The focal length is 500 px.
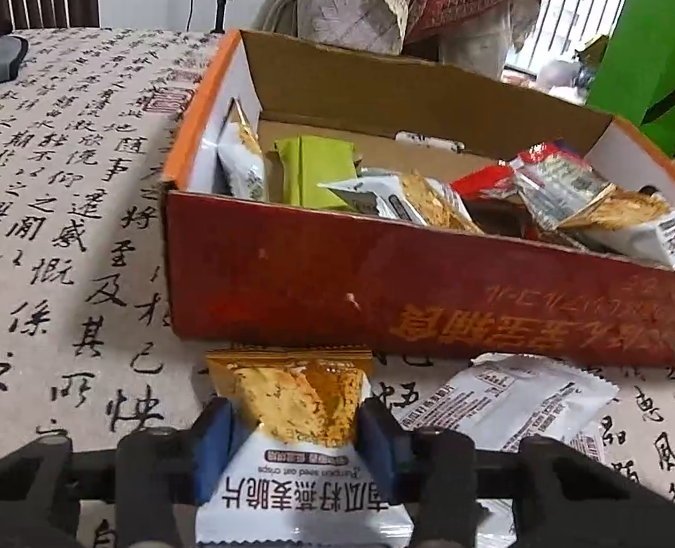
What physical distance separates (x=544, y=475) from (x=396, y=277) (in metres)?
0.10

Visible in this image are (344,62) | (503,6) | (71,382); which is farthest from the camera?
(503,6)

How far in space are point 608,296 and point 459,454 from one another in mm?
138

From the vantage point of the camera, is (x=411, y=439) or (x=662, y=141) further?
(x=662, y=141)

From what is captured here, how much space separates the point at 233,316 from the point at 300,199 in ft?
0.22

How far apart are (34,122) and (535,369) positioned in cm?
36.6

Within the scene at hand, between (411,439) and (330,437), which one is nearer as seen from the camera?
(411,439)

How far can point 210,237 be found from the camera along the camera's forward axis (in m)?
0.16

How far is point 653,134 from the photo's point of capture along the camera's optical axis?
1.613ft

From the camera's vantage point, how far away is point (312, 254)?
166 mm

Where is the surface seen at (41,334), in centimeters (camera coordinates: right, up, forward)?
(-12.2, -2.5, 17.8)

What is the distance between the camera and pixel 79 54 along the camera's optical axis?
1.418 ft

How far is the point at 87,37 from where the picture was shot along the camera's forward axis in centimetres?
48.4

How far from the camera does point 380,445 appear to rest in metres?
0.11

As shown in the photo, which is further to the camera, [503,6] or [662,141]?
[503,6]

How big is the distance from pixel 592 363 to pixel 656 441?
5.5 cm

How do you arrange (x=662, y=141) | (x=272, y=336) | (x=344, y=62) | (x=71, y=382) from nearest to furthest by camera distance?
(x=71, y=382) < (x=272, y=336) < (x=344, y=62) < (x=662, y=141)

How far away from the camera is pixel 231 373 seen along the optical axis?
6.03 inches

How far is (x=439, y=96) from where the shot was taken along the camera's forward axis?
0.36 meters

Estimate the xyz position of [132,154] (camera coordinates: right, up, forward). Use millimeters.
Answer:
(-132, 79, 298)

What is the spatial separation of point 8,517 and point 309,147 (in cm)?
25.7

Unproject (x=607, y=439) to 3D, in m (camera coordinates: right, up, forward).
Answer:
(0.126, -0.075, 0.197)

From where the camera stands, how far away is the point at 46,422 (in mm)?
151
